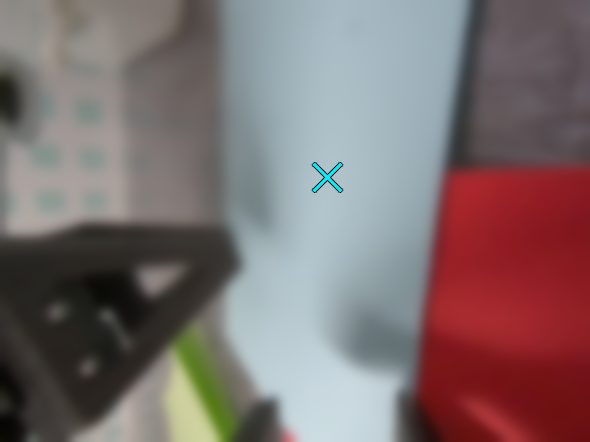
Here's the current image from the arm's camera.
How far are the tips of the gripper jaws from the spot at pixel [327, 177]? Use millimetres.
Roughly 80 mm

